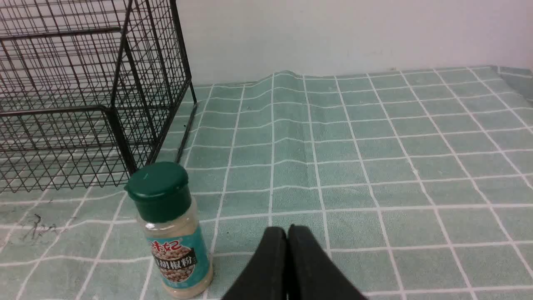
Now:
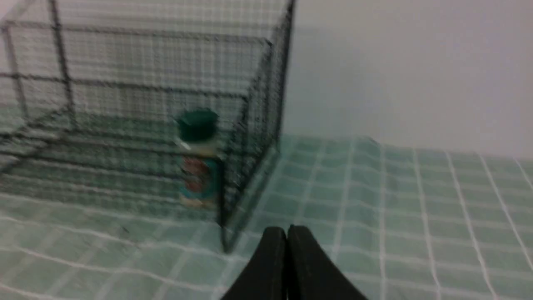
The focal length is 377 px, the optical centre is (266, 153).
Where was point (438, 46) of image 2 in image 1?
out of view
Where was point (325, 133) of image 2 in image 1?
[245, 75]
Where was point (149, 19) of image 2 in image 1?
out of view
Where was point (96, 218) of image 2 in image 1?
out of view
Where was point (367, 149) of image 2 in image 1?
[291, 84]
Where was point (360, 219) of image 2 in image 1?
[293, 155]
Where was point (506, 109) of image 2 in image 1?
[419, 19]
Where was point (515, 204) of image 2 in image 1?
[438, 112]
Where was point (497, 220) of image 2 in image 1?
[423, 130]
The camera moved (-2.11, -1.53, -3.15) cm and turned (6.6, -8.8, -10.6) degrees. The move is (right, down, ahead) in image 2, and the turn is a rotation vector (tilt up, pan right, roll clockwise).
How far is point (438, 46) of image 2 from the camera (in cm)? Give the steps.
Same point in image 1: out of view, so can't triangulate
Estimated depth ≈ 49.9 cm
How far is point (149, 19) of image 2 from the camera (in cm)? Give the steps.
Same point in image 1: out of view, so can't triangulate
Estimated depth ≈ 54.8 cm
